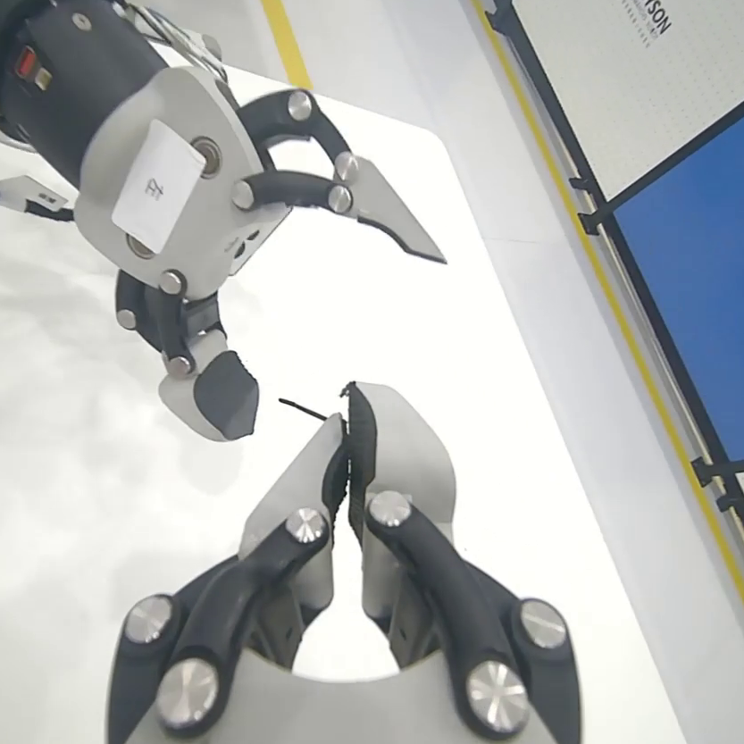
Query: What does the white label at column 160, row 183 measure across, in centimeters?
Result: 2.1cm
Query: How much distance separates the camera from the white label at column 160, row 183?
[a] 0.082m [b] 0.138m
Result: [b]
